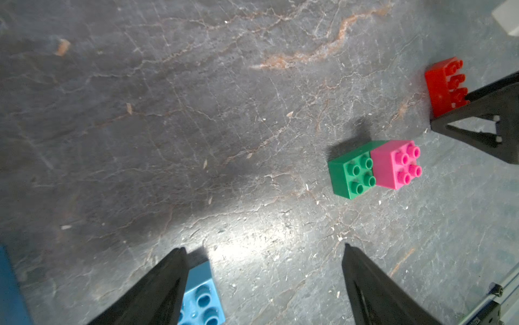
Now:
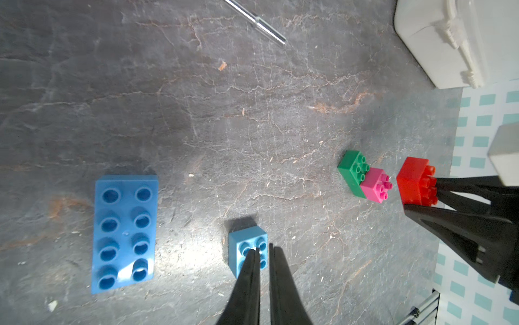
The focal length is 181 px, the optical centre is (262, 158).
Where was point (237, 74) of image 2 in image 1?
[97, 52]
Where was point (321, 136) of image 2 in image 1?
[287, 105]
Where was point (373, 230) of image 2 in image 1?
[410, 210]
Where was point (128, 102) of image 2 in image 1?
out of view
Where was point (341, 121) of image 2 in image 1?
[319, 72]
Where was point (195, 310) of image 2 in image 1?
out of view
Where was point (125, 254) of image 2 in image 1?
out of view
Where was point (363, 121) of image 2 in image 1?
[360, 61]
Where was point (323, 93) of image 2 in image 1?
[274, 38]
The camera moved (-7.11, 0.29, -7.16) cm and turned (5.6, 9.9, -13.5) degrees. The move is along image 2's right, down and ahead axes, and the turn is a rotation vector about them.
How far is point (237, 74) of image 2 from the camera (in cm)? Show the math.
In image 1: (97, 52)
Lens distortion: small, but non-square pixels can throw off triangulation
Estimated depth ≈ 16.1 cm
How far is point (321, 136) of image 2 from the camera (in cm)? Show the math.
In image 1: (287, 105)
Lens distortion: small
Corrected for the turn = (287, 105) rotated by (-5.6, -9.9, 13.5) degrees = (265, 128)
Disparity in x = 265 − 321 = -56 px
Pixels from centre = 265 − 262 = 3 px
Depth = (focal length × move right − pixels from centre × move ahead) ÷ disparity = (181 × (-7.11) − 3 × (-7.16)) ÷ (-56) = (-1286.91 − (-21.48)) ÷ (-56) = -1265.43 ÷ (-56) = 22.6 cm
